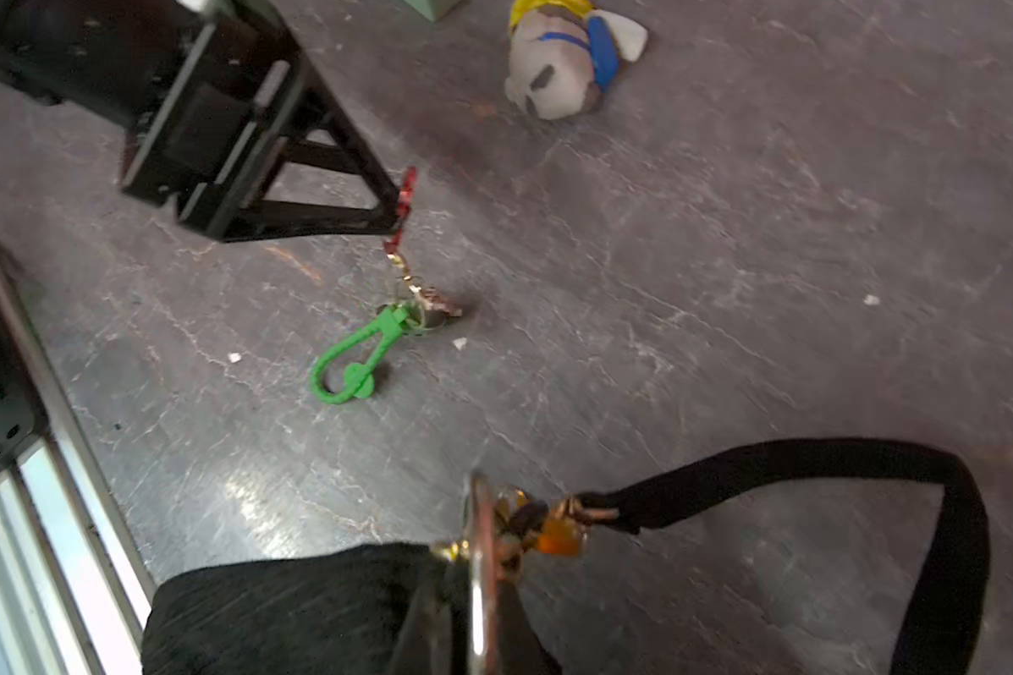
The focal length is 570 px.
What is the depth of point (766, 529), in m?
0.300
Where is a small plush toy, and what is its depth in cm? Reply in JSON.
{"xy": [574, 43], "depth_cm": 36.7}
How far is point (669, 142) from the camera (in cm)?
38.8
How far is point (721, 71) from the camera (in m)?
0.399
